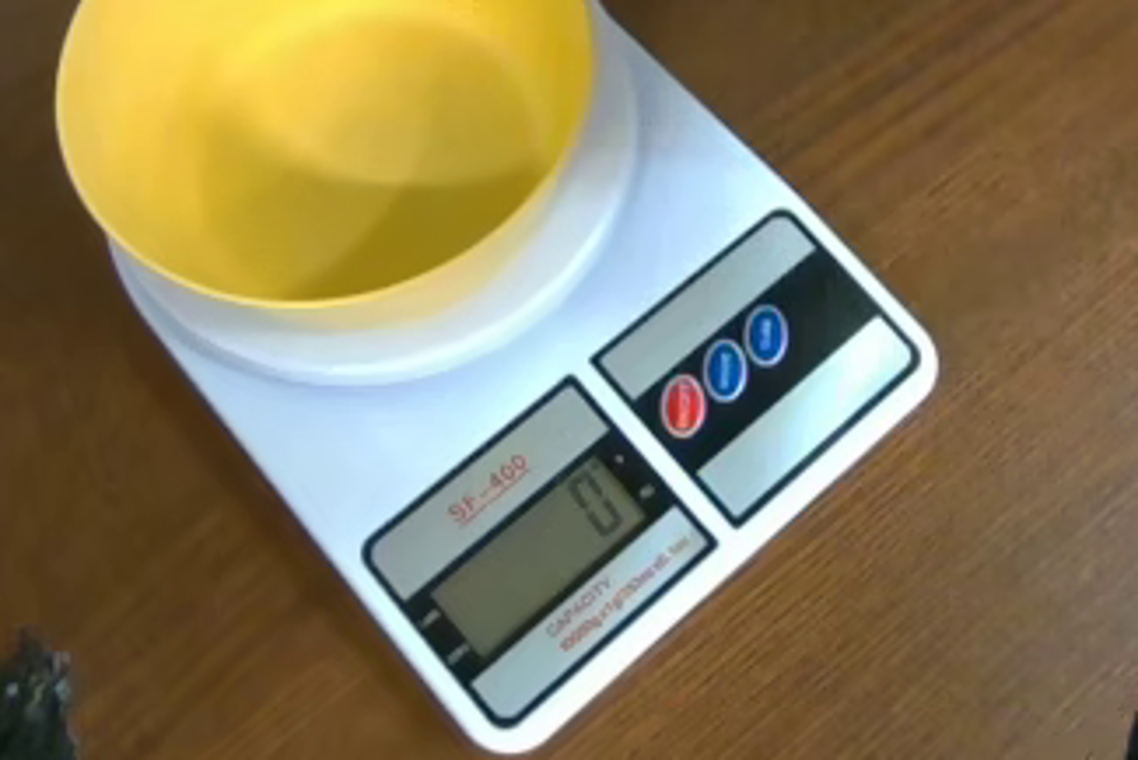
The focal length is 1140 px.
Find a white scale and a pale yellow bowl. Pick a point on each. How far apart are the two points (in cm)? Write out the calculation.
White scale: pixel (537, 457), depth ~ 28.1 cm
Pale yellow bowl: pixel (320, 96), depth ~ 29.7 cm
Difference in the image plane ~ 10.9 cm
Depth difference = 29.7 - 28.1 = 1.6 cm
Total distance = sqrt(difference in the image plane**2 + depth difference**2) = sqrt(10.9**2 + 1.6**2) = 11.0 cm
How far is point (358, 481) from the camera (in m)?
0.277
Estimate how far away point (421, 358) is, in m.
0.277
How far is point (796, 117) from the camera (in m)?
0.341
